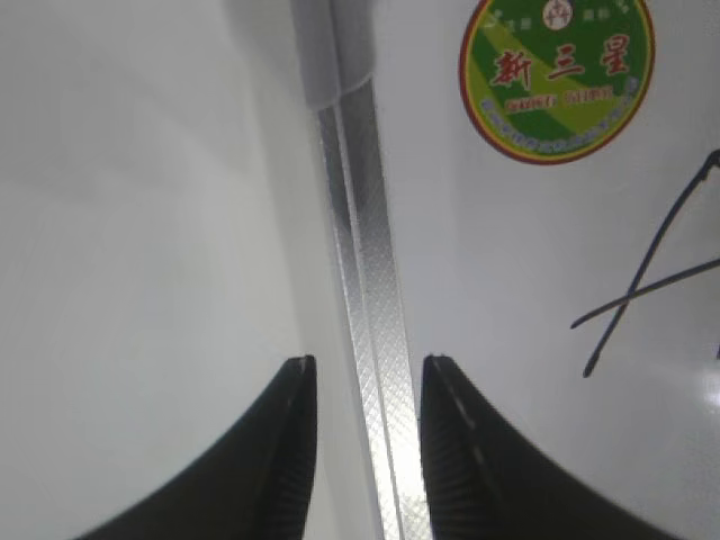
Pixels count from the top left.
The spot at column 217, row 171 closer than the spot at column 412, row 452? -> yes
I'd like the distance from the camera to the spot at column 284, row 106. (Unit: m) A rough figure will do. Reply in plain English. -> In camera coordinates, the spot at column 284, row 106 has a depth of 0.16 meters.
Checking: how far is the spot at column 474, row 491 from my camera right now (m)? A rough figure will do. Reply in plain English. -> In camera coordinates, the spot at column 474, row 491 has a depth of 0.07 meters.
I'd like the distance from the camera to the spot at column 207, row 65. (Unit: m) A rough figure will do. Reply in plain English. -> In this image, the depth of the spot at column 207, row 65 is roughly 0.15 meters.
